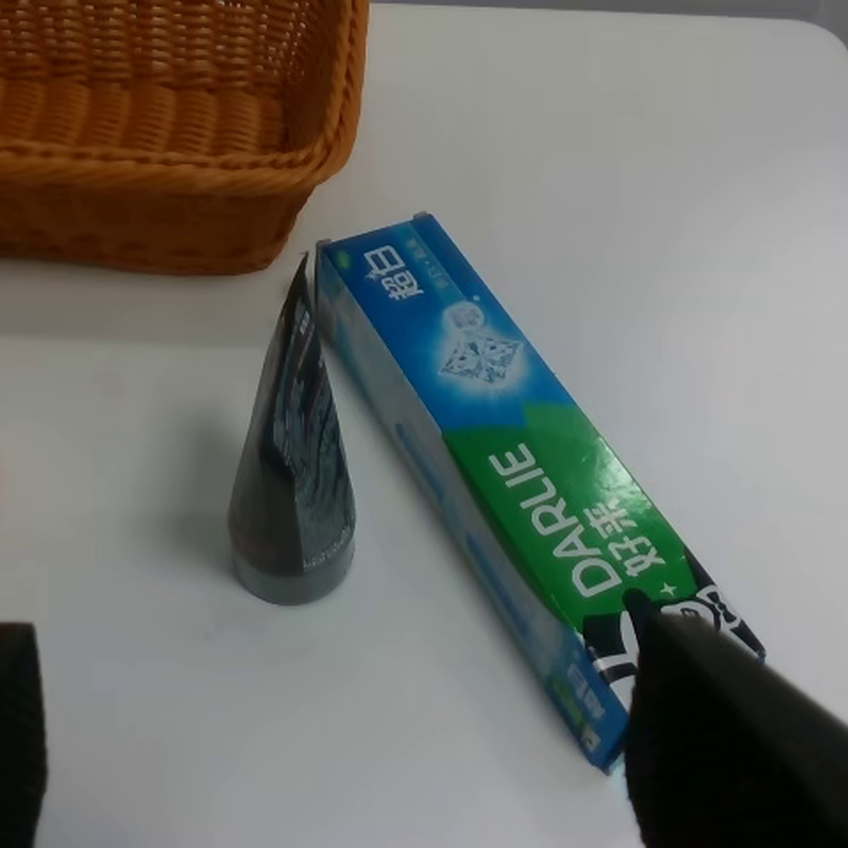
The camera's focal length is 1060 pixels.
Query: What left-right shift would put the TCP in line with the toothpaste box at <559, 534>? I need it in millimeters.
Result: right: 84 millimeters
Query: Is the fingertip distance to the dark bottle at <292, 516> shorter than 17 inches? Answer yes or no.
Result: yes
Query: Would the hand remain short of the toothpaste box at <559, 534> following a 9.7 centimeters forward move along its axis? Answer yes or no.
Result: yes
